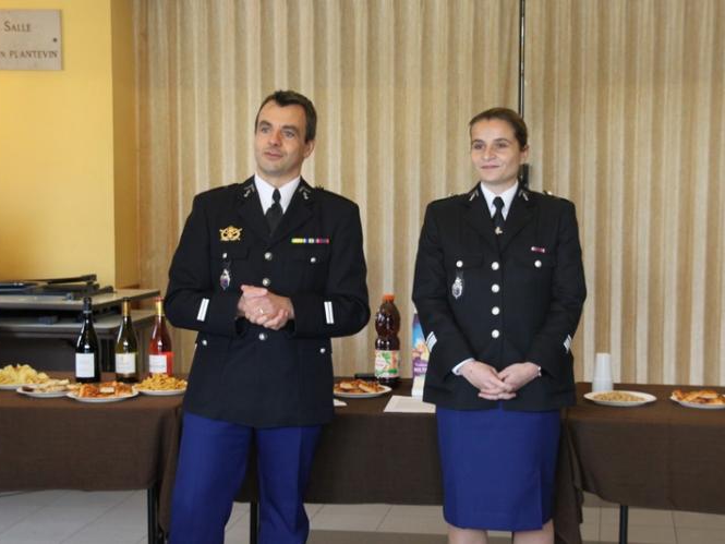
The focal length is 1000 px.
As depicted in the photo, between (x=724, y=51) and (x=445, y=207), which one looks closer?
(x=445, y=207)

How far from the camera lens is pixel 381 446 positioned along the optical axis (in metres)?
3.11

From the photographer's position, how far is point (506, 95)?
6048 mm

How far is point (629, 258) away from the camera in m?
5.99

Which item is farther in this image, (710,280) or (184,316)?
(710,280)

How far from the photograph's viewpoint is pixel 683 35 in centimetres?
585

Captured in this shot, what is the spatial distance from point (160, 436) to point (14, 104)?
3376 mm

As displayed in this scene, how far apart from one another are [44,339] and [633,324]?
11.1ft

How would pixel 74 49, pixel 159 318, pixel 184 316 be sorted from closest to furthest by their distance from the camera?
pixel 184 316 < pixel 159 318 < pixel 74 49

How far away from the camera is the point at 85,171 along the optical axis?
19.2 ft

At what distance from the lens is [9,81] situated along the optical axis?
584 centimetres

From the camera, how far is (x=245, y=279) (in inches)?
109

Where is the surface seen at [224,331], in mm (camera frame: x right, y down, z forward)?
(-374, 162, 2696)

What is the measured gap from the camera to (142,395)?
11.1 ft

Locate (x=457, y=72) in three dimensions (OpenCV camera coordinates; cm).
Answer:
(58, -122, 607)

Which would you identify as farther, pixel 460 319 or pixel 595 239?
pixel 595 239

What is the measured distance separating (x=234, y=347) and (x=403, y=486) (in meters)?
0.75

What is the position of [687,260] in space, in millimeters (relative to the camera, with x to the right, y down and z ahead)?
(1946, -72, 5945)

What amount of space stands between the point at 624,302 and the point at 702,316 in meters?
0.47

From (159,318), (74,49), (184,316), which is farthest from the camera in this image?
(74,49)

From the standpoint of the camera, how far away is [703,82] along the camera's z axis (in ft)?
19.2

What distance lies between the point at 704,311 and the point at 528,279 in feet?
11.6

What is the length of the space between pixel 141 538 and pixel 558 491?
197cm
